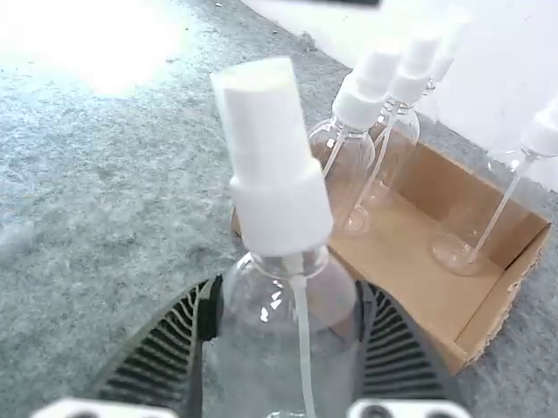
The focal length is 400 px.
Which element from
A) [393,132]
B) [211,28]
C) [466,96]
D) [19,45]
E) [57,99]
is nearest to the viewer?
[393,132]

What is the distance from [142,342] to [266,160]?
5.2 cm

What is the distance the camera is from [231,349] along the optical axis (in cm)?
11.7

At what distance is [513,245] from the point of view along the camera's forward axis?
30.0 centimetres

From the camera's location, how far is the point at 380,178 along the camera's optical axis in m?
0.289

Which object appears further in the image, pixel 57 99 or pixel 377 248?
pixel 57 99

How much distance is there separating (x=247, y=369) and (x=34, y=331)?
0.467ft

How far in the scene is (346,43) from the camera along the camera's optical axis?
21.19 inches

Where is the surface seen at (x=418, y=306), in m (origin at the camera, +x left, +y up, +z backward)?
(-0.093, -0.065, -0.266)

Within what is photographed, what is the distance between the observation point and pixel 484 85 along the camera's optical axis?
1.430 feet

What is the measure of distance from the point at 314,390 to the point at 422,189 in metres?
0.256

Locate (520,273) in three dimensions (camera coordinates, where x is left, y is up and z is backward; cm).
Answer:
(-14.9, -4.0, -24.5)

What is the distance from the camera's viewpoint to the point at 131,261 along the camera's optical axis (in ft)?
0.802

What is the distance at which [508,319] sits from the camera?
276 mm

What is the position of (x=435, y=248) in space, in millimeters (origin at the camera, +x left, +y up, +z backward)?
(-122, -30, -309)

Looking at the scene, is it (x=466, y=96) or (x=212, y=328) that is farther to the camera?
(x=466, y=96)

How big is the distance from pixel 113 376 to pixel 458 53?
0.476 metres

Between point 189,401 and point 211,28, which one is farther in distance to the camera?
point 211,28

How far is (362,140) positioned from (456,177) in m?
0.142

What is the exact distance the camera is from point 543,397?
237 mm

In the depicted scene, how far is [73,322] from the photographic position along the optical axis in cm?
21.0

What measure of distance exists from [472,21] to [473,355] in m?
0.375

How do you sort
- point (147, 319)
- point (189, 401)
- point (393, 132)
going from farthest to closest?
point (393, 132), point (147, 319), point (189, 401)
